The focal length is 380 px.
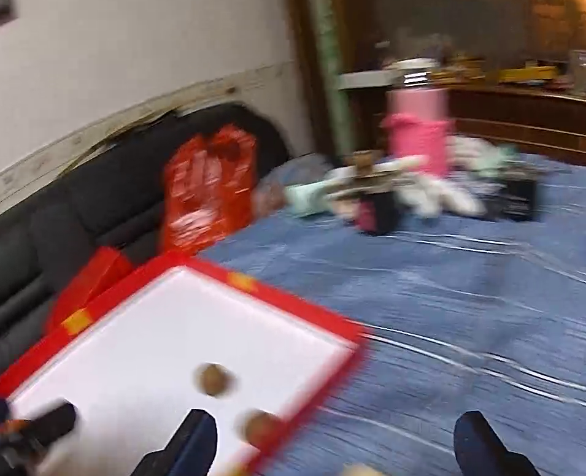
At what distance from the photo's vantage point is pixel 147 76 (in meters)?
1.369

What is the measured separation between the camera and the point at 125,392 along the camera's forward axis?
269 millimetres

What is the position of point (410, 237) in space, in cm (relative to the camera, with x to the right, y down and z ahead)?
(12.7, -0.3, 39.8)

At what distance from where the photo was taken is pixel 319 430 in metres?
0.210

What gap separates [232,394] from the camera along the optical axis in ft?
0.814

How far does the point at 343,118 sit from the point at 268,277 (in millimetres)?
1492

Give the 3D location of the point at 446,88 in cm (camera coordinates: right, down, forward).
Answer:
(48.2, -51.7, 111.6)

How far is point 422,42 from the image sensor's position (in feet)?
4.332

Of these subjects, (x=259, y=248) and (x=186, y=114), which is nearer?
(x=259, y=248)

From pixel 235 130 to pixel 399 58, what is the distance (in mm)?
920

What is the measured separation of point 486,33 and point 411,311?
131.0 centimetres

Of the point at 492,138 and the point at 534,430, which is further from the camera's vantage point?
the point at 492,138

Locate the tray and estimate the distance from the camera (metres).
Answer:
(324,326), 0.280 metres

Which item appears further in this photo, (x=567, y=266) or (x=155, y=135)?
(x=155, y=135)

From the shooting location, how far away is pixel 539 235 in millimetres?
344

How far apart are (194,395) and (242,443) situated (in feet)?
0.199

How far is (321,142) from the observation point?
1786 millimetres

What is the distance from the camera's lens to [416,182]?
16.63 inches
